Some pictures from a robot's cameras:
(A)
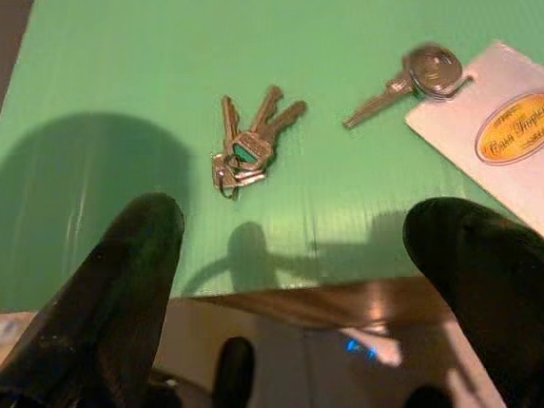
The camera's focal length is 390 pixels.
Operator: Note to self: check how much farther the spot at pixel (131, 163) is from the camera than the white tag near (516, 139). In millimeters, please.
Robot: 63 millimeters
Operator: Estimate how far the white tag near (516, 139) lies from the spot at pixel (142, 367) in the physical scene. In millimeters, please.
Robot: 154 millimeters
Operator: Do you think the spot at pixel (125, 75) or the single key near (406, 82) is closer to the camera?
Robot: the single key near (406, 82)
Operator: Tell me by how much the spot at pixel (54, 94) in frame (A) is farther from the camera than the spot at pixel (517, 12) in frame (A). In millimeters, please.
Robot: 95 millimeters
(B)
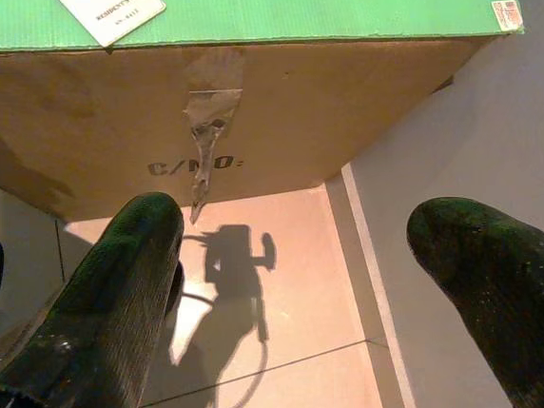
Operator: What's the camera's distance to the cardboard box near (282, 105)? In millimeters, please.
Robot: 370 millimeters
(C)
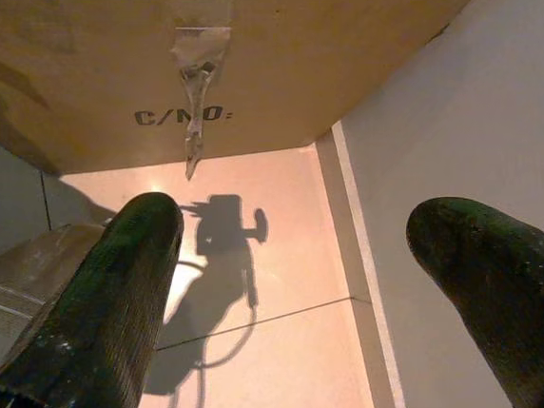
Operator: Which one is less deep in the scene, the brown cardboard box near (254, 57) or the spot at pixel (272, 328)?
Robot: the brown cardboard box near (254, 57)
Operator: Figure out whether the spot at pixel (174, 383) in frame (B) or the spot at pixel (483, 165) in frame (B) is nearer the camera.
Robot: the spot at pixel (483, 165) in frame (B)
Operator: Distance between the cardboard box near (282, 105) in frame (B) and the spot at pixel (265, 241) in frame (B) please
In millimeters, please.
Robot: 400 millimeters
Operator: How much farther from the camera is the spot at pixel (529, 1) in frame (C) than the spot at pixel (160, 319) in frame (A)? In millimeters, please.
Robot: 227 millimeters
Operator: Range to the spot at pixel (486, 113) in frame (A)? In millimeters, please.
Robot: 158 millimeters
